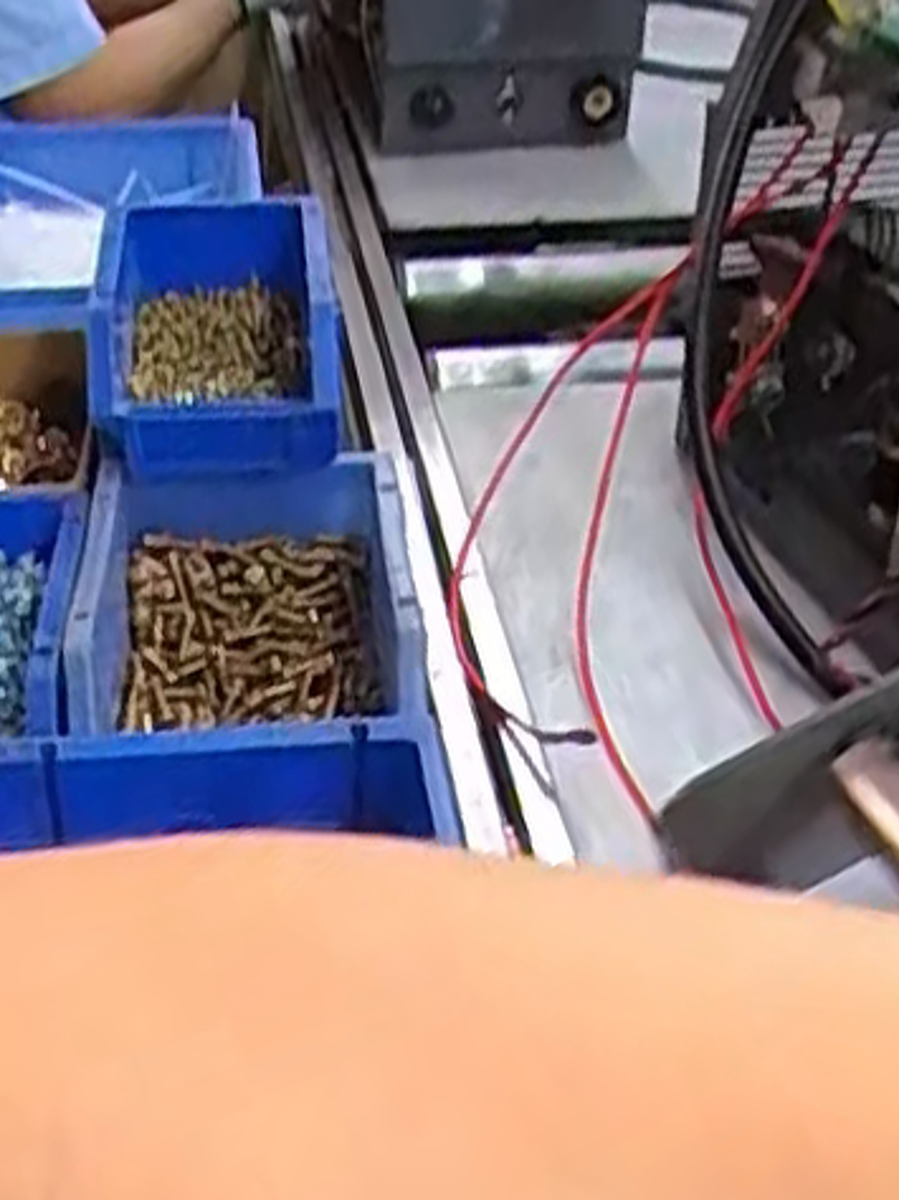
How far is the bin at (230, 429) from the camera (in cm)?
69.5
